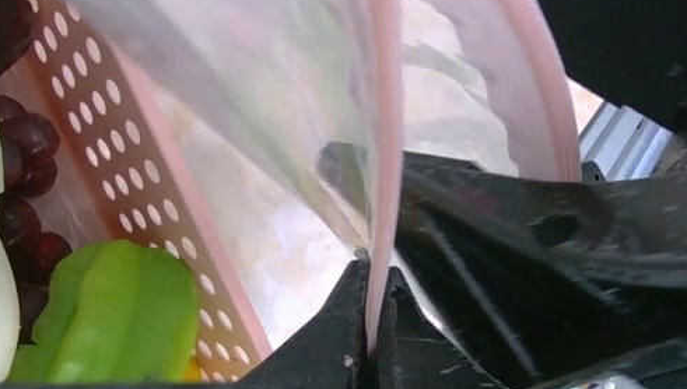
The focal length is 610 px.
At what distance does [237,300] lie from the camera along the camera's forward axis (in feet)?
0.70

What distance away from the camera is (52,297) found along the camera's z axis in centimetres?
20.9

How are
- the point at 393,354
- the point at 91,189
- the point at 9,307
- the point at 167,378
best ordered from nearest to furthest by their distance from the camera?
the point at 393,354, the point at 9,307, the point at 167,378, the point at 91,189

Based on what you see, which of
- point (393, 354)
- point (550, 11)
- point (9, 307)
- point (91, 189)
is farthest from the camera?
point (91, 189)

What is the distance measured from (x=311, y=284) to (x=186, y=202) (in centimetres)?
13.5

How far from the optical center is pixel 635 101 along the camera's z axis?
7.33 inches

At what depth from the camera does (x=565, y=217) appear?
10.6 centimetres

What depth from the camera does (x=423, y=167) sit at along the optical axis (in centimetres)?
13.5

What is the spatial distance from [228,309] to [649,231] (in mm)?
161

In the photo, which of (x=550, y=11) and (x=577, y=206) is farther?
(x=550, y=11)

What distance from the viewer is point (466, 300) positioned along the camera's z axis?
134 mm

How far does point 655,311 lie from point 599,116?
44.6cm

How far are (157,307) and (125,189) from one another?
2.08 inches

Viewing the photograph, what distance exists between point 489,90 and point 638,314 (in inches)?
2.66

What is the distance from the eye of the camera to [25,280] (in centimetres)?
21.7

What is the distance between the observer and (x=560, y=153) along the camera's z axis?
14.6cm

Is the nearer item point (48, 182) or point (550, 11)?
point (550, 11)

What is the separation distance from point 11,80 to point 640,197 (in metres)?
0.24

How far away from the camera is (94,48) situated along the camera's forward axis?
8.16 inches

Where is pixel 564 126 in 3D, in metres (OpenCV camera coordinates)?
(0.053, -0.016, 0.143)

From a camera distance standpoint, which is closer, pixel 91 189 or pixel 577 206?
pixel 577 206

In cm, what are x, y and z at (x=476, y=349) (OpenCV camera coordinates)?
(3.1, 3.6, 13.9)

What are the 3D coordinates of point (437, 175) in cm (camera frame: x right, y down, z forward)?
(2.0, -0.4, 13.0)
